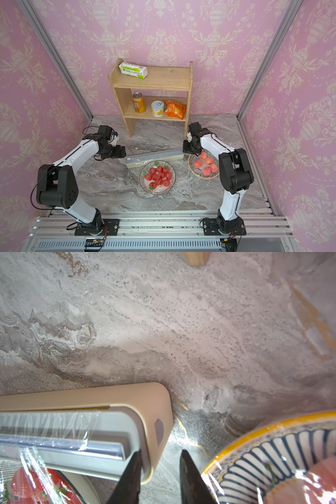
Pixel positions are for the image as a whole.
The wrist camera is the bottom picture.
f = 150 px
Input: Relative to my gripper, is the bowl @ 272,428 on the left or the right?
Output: right
